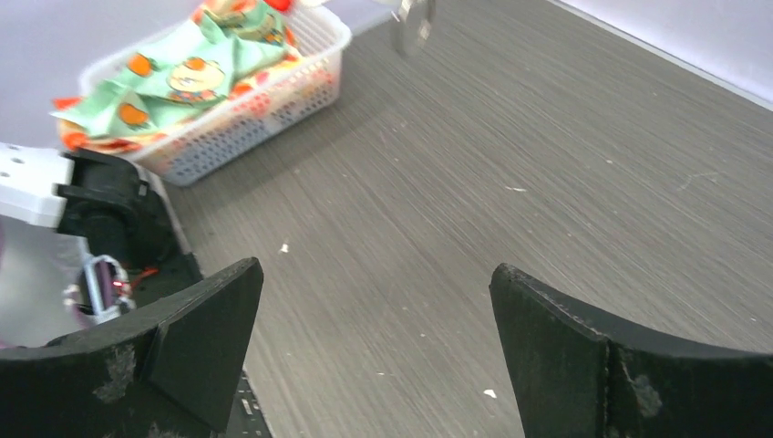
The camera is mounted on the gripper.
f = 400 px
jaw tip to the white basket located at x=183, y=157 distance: 17.6 in.
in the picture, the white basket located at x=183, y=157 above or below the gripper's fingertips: Above.
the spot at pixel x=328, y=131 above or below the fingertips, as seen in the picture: Above.
